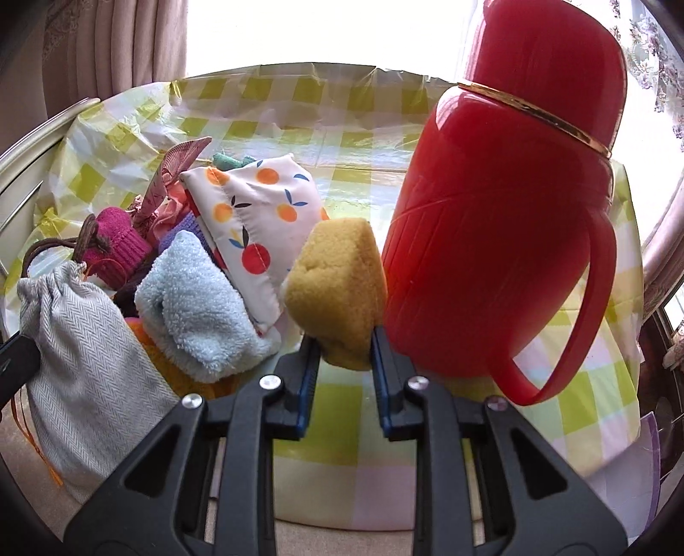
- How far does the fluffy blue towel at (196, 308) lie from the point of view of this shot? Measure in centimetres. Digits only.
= 11.4
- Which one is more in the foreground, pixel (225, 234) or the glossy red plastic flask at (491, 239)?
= glossy red plastic flask at (491, 239)
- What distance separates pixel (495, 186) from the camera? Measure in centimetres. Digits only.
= 8.8
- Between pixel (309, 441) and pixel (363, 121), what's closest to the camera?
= pixel (309, 441)
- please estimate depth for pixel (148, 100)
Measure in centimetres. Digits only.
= 34.8
